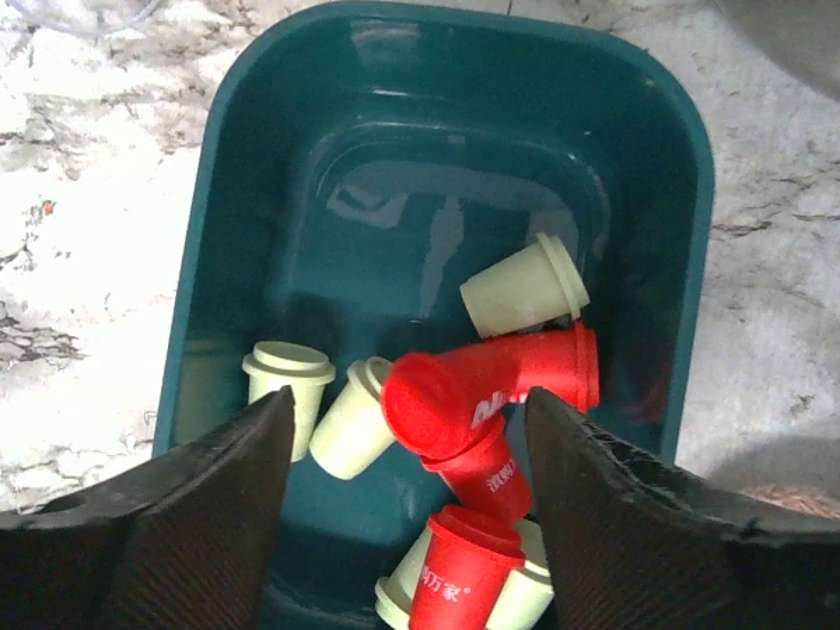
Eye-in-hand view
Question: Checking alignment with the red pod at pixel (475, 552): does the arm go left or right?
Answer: right

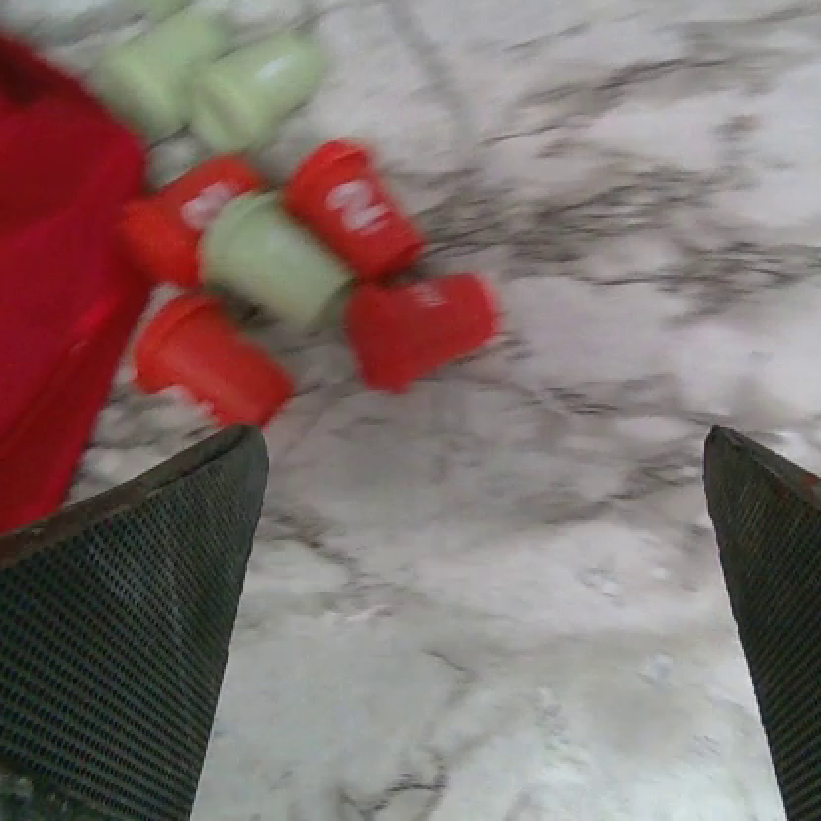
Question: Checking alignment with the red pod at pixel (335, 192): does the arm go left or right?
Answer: left

